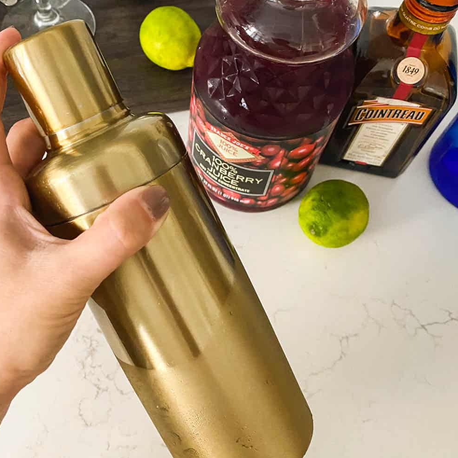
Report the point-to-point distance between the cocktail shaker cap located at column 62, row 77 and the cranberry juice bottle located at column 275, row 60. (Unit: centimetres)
roughly 13.7 centimeters

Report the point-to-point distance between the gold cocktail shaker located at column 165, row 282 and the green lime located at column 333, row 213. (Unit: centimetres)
roughly 19.4 centimeters

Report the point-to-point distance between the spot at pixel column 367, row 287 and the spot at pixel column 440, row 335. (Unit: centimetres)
roughly 6.0 centimeters

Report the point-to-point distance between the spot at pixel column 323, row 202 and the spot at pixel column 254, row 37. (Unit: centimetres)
roughly 15.3 centimeters

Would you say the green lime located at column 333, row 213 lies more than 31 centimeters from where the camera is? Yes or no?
yes

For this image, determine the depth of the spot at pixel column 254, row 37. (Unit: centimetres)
Estimated at 50.6 centimeters.

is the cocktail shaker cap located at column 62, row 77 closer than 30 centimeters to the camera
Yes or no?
no

